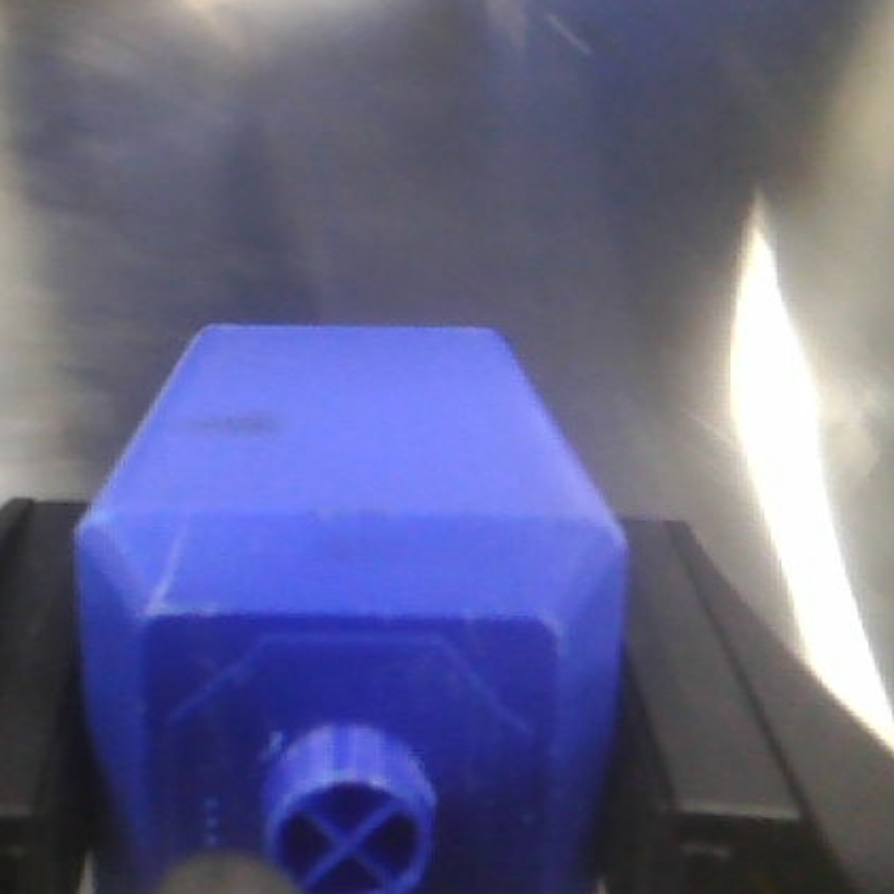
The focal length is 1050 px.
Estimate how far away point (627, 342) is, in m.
0.34
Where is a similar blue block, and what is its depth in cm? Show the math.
Pixel: (351, 551)
Edges: (81, 620), (621, 620)
Span in pixels = 621 - 81 = 540 px
Real span ≈ 4.3 cm
Depth = focal length · real span / span in pixels = 1050 · 4.3 / 540 = 8.4 cm
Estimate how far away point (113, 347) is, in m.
0.33
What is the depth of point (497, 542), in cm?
8.2
